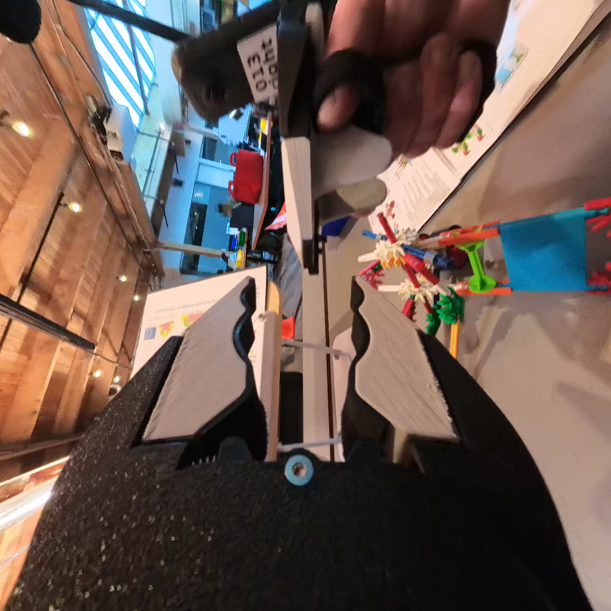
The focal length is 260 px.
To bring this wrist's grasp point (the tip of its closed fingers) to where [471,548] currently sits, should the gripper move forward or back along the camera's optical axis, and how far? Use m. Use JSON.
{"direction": "back", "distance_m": 0.110}

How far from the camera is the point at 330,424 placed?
50.7 cm

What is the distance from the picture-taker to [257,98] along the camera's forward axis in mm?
200

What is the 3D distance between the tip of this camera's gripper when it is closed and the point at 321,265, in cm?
51.8

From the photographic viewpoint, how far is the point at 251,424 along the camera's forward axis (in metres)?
0.075

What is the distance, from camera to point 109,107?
3636 mm

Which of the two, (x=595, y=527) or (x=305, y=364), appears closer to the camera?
(x=595, y=527)

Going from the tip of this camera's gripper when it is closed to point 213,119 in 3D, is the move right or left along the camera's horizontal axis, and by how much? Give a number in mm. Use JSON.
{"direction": "left", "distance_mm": 73}

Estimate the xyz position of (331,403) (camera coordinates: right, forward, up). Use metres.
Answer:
(0.053, 0.515, -0.197)

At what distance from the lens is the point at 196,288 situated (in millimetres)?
454

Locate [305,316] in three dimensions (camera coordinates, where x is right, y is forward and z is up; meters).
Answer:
(0.000, 0.725, -0.032)

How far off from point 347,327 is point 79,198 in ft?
18.766

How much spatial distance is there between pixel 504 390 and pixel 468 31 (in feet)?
0.815

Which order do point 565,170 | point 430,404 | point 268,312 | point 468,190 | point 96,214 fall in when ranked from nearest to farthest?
1. point 430,404
2. point 565,170
3. point 468,190
4. point 268,312
5. point 96,214

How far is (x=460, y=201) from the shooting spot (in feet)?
0.910

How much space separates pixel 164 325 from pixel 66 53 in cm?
501.7

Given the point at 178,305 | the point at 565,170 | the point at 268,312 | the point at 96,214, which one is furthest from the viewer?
the point at 96,214

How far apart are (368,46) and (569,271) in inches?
6.95

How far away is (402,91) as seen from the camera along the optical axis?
140 mm

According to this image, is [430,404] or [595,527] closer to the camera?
[430,404]

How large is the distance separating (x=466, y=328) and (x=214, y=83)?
0.976 feet

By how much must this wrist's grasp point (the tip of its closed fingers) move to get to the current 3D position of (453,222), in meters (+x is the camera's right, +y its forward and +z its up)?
(0.164, 0.132, 0.077)

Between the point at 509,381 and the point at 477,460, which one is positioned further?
the point at 509,381

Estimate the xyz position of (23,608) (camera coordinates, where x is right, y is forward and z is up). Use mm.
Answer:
(-43, 39, -46)

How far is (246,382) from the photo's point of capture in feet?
0.243

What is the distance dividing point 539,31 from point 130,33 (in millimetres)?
7727

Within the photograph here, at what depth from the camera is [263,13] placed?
0.541 ft
